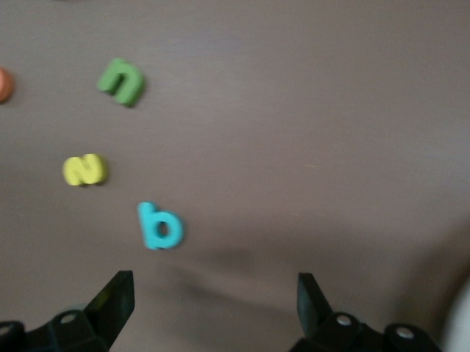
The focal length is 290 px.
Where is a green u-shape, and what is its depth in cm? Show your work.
Location: (121, 80)
Endpoints: (105, 71), (141, 93)
Apparent size = √((141 − 105)² + (93 − 71)²) = 42 px
Real size ≈ 2.7 cm
Depth = focal length × real size / apparent size = 290 × 2.7 / 42 = 18.6 cm
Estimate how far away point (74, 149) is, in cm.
19.7
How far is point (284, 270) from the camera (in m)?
0.19
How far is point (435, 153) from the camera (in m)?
0.18
